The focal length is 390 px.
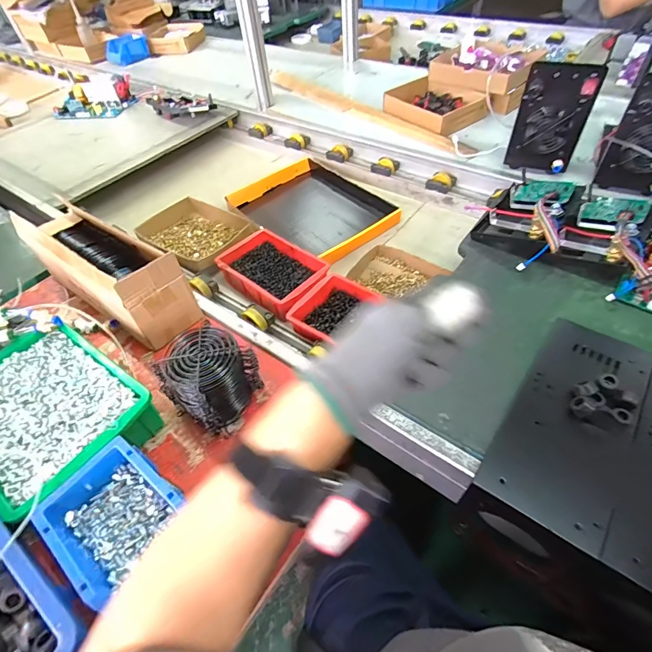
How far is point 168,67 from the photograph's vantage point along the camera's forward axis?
1.463 meters

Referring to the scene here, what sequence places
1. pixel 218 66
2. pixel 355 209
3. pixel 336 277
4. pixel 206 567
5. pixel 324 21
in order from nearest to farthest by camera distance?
1. pixel 206 567
2. pixel 336 277
3. pixel 355 209
4. pixel 218 66
5. pixel 324 21

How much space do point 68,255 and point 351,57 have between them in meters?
1.191

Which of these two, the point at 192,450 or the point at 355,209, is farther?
the point at 355,209

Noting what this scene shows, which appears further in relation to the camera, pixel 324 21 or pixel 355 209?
pixel 324 21

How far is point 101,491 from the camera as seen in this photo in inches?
17.19

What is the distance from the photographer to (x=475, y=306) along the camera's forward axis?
0.288 meters

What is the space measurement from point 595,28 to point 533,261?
52.02 inches

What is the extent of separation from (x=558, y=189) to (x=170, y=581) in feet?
2.550

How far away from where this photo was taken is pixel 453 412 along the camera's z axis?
18.96 inches

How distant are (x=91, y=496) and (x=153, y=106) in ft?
3.721

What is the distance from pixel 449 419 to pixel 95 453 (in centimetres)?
41.2

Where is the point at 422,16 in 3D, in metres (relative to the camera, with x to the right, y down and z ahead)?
(0.414, -1.334, 1.660)

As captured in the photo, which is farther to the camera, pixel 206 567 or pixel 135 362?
pixel 135 362

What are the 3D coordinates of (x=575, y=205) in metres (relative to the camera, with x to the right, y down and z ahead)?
(0.440, -0.213, 0.682)

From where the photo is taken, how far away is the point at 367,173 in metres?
0.953

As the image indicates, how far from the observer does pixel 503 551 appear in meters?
0.504

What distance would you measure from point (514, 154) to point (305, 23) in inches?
59.90

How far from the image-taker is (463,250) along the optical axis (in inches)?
26.93

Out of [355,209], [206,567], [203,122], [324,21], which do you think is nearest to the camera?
[206,567]

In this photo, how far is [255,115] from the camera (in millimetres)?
1149

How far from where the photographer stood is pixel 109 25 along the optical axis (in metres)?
1.688

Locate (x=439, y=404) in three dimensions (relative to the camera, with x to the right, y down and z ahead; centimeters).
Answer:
(14.3, 9.9, 48.7)
